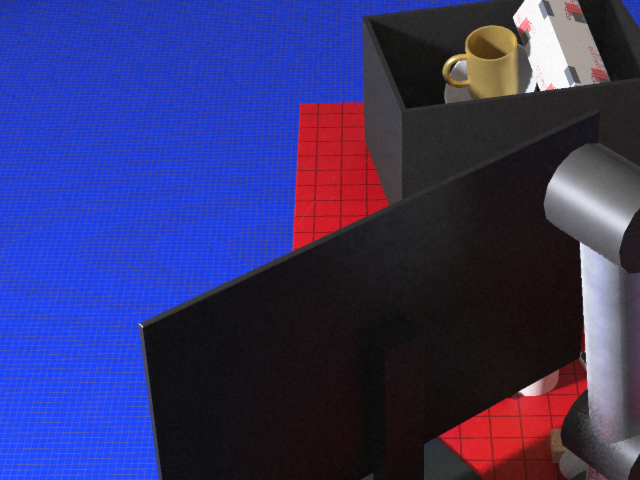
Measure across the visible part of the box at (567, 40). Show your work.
True size ≈ 9.3 cm
Edge pixels: (528, 55), (590, 32)
Size in pixels = √((590 - 528)² + (55 - 32)²) = 66 px
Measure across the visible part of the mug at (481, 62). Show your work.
True size ≈ 10.4 cm
Edge pixels: (444, 64), (517, 61)
Size in pixels = √((517 - 444)² + (64 - 61)²) = 73 px
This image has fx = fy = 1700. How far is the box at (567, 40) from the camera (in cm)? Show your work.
Depth = focal length · true size / size in pixels = 1700 · 9.3 / 66 = 239.5 cm
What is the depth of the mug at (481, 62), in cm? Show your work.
Depth = focal length · true size / size in pixels = 1700 · 10.4 / 73 = 242.2 cm
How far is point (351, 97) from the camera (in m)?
4.382
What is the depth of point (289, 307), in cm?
173.0
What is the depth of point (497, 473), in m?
2.058
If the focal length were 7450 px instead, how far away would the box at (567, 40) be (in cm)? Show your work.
Depth = focal length · true size / size in pixels = 7450 · 9.3 / 66 = 1049.8 cm
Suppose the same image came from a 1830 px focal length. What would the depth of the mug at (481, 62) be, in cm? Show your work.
Depth = focal length · true size / size in pixels = 1830 · 10.4 / 73 = 260.7 cm
